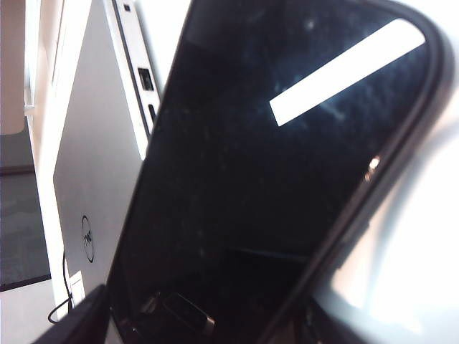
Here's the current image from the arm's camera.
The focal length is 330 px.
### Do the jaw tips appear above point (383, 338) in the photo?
Yes

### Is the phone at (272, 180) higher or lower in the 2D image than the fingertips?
Higher

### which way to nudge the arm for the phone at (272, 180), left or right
Right

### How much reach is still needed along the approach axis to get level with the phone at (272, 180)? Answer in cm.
1.1 cm

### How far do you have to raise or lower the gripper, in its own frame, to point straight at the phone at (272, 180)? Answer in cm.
Up by 3.4 cm

